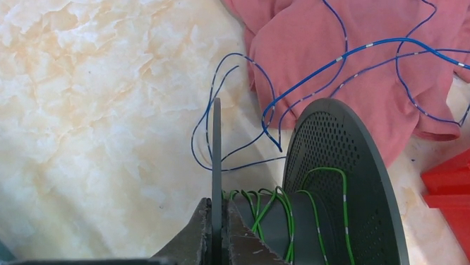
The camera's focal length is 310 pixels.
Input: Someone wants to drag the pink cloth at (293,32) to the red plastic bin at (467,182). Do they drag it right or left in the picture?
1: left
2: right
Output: 2
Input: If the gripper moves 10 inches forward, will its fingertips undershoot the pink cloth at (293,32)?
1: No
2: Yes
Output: 1
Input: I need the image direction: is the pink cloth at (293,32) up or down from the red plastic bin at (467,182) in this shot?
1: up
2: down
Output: 1
